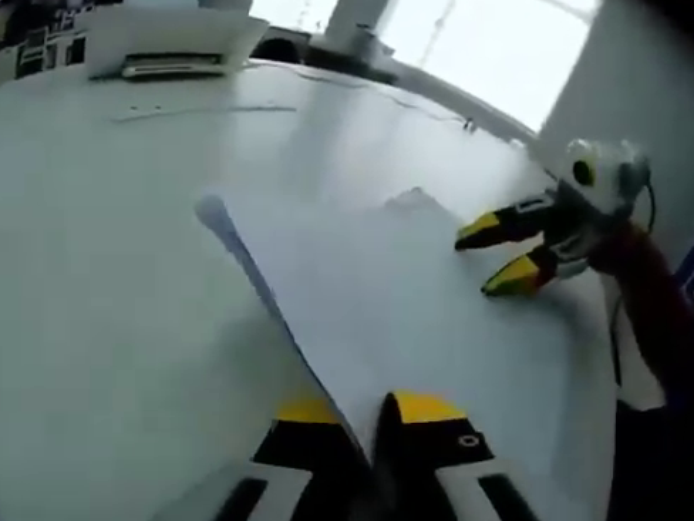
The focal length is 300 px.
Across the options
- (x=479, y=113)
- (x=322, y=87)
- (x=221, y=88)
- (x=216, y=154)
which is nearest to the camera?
(x=216, y=154)

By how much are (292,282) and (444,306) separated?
105 mm

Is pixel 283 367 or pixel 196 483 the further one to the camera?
pixel 283 367

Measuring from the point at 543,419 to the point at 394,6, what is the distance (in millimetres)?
3066

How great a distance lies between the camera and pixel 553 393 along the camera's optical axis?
165 millimetres

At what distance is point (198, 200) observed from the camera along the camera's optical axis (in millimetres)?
198

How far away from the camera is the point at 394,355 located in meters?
0.157

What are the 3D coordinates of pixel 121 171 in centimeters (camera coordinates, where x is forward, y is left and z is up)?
(19.0, 18.9, 7.1)

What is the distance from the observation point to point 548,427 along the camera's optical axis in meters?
0.141

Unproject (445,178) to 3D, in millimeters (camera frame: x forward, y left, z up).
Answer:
(427, -149, 124)

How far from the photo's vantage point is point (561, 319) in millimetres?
243

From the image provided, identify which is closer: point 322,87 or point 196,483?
point 196,483

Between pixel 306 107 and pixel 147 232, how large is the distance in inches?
16.40

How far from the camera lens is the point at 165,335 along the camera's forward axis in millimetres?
119

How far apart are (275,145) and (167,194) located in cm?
15.3

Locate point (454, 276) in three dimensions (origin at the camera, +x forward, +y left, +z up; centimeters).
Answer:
(23.5, -8.7, -1.4)

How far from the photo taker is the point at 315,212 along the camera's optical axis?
23.5cm

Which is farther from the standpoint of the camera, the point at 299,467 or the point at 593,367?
the point at 593,367

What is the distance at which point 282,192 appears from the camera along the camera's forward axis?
0.792ft

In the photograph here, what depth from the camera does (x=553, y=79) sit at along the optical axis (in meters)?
1.514

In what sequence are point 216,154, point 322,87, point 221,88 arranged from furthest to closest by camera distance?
point 322,87 > point 221,88 > point 216,154

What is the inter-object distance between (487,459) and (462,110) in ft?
8.189

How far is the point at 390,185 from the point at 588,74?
90.55 inches
